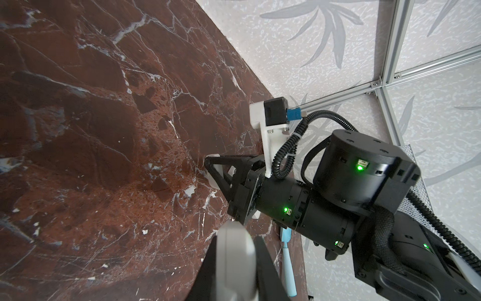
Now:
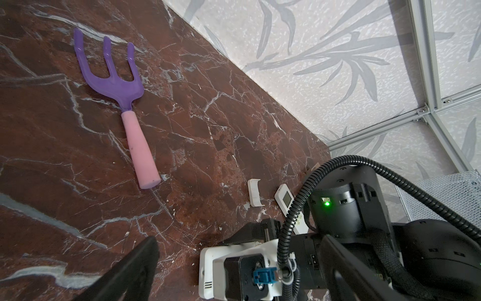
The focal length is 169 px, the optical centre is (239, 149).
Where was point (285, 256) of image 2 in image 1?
moved
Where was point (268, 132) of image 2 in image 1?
[224, 91]
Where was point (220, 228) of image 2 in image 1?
[144, 231]
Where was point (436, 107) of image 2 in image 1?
[387, 82]
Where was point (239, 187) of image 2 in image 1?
[179, 167]
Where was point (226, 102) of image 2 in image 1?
[159, 35]
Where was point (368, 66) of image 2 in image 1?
[342, 22]
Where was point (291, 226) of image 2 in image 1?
moved
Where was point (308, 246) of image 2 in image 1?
moved
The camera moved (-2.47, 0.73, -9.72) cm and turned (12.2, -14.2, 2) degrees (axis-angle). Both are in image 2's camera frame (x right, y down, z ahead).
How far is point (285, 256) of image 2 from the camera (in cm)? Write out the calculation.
Same point in image 1: it moved, so can't triangulate
Depth by eye ≈ 15.2 cm
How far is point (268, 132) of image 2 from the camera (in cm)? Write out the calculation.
Same point in image 1: (224, 91)
Lens distortion: small
Without the rotation = (224, 91) rotated by (-12.2, 14.2, -2) degrees = (265, 129)
Parallax in x = 265 − 268 = -3 px, too small to triangulate
Depth by eye ≈ 49.9 cm
